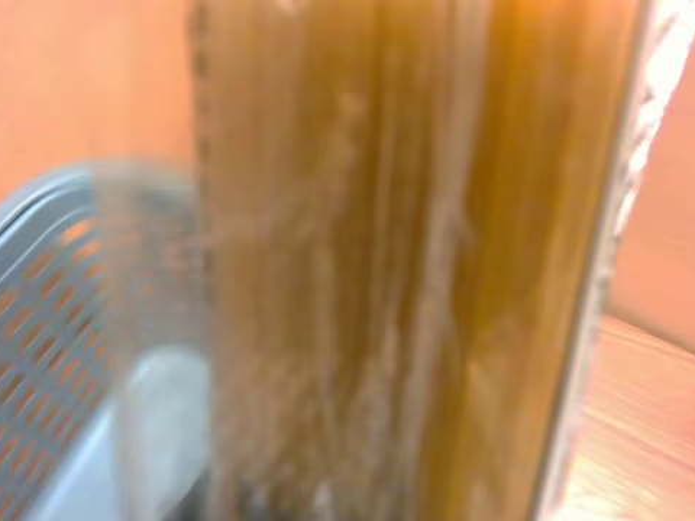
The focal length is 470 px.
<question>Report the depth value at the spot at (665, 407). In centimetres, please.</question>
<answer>60.6 centimeters.</answer>
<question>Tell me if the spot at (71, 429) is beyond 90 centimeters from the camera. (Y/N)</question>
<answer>N.</answer>
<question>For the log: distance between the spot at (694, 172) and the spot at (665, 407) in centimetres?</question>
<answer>30.4 centimeters.</answer>
